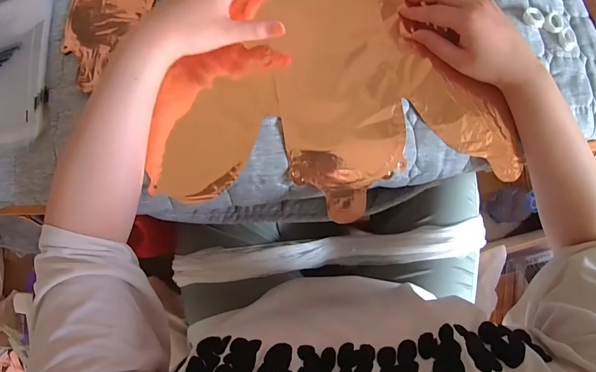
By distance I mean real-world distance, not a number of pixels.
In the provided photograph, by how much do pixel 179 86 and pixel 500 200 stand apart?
97.4 cm

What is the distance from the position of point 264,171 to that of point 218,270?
0.248 m

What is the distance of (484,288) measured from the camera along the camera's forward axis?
2.235 ft

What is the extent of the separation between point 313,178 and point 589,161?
309 mm

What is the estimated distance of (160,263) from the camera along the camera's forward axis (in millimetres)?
643

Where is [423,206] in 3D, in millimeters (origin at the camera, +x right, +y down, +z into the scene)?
(193, 35, 575)

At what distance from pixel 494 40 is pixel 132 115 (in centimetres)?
35.6

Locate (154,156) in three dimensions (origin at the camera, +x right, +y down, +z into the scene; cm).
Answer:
(-15.4, -2.9, 39.6)

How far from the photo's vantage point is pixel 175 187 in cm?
37.6

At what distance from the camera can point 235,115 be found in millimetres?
384

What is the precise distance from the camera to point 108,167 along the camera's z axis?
13.11 inches

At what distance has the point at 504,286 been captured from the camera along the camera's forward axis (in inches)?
27.58

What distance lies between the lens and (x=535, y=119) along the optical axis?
0.344 meters

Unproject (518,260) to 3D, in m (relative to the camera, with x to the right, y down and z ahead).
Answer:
(0.453, 0.167, 0.699)

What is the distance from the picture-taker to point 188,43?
0.327m

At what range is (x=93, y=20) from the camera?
1.252ft
